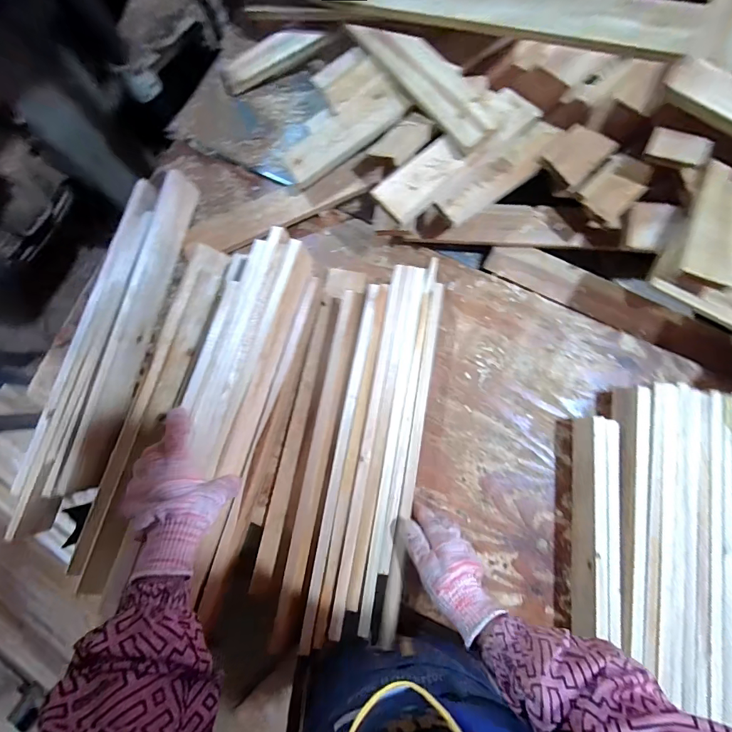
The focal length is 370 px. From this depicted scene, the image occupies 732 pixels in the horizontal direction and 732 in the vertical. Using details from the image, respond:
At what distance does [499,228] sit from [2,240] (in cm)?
99.8

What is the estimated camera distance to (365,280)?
60.1 centimetres

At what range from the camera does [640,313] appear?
0.570 m

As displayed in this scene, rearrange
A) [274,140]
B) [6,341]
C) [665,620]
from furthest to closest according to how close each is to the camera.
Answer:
1. [6,341]
2. [274,140]
3. [665,620]

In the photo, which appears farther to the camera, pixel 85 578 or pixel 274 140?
pixel 274 140

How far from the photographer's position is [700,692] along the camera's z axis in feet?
1.452

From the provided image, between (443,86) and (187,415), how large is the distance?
0.556m

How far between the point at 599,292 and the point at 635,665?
0.473m

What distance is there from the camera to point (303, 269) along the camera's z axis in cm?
51.5

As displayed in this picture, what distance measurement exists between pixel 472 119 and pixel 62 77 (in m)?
0.822

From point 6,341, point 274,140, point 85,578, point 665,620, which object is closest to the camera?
point 665,620

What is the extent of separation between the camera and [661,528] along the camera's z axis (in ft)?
1.548

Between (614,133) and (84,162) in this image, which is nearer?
(614,133)

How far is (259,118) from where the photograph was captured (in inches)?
26.61

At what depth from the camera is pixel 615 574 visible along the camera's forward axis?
46.9 cm

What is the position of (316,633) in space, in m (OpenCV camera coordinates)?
(-0.064, 0.343, 0.472)

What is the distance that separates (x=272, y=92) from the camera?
2.224ft

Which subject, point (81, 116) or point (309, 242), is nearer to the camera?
point (309, 242)

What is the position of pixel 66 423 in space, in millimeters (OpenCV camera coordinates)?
(-432, 83, 529)

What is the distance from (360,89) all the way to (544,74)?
275 mm

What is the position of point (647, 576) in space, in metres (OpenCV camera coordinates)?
(0.357, 0.267, 0.467)

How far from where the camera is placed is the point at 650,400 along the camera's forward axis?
0.494 m

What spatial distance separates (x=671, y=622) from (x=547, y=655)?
0.812 feet
